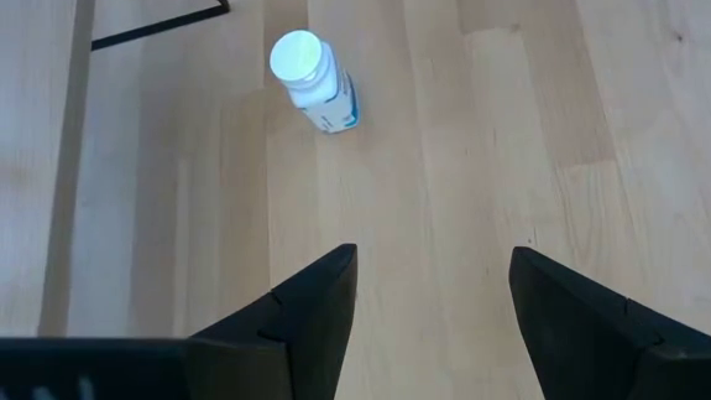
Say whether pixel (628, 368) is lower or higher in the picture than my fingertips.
Pixel (628, 368) is lower in the picture.
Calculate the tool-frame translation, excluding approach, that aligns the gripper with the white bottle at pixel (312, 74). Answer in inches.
It's 2.8 inches to the left and 1.6 inches up in the gripper's frame.
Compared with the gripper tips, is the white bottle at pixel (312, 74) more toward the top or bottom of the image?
The white bottle at pixel (312, 74) is nearer the top of the image than the gripper tips.
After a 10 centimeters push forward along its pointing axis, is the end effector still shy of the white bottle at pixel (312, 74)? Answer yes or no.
yes
